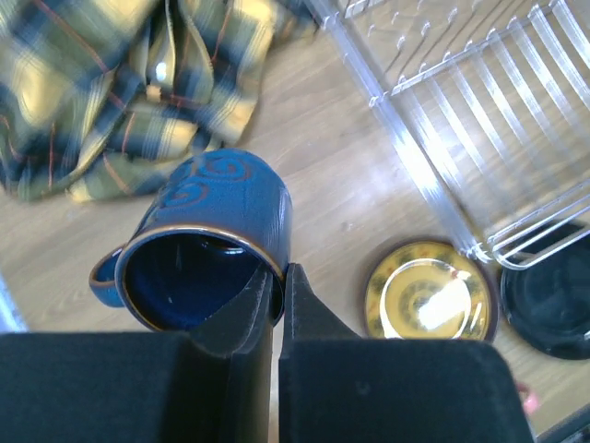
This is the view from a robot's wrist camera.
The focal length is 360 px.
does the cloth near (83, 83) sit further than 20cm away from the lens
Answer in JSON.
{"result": true}
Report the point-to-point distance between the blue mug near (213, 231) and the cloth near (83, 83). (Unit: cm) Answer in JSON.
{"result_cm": 34.5}
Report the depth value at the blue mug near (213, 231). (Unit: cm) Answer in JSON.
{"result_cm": 11.9}
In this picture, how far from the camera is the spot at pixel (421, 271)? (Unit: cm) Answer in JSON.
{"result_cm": 40.0}
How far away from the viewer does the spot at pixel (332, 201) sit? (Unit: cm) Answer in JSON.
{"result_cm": 41.0}
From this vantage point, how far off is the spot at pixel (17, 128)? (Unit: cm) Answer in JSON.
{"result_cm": 36.0}
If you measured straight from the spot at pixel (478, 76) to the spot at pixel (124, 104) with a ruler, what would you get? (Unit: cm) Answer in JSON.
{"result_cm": 40.5}
